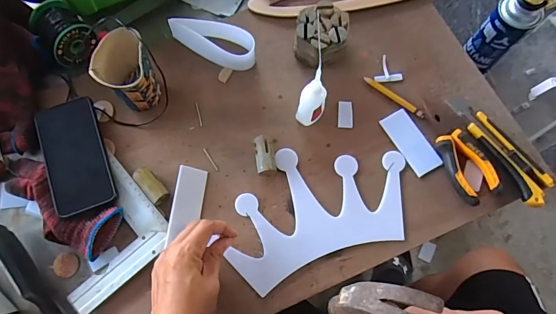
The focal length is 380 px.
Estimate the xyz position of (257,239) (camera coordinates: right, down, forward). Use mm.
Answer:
(-28, 107, 484)

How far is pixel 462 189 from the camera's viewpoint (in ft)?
1.642

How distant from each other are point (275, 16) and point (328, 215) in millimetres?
310

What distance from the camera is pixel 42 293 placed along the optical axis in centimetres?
45.4

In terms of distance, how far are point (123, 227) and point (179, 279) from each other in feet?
0.489

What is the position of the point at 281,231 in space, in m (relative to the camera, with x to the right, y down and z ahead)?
(0.004, 0.096, 0.488)

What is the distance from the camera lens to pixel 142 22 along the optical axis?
1.955 ft

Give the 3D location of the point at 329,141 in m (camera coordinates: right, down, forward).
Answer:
(0.069, -0.020, 0.534)

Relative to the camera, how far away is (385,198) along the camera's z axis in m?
0.508

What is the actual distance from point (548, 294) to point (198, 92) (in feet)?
4.178

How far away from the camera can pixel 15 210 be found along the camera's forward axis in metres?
0.508

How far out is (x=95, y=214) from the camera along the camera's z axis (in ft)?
1.553

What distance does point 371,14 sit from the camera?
0.587 metres

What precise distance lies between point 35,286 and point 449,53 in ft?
2.132

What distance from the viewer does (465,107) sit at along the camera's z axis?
1.783 feet

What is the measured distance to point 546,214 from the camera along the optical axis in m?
1.282

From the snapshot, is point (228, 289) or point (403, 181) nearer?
point (228, 289)

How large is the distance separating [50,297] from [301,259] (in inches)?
12.78

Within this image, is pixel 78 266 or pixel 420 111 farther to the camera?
pixel 420 111

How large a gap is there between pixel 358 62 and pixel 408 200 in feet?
0.687
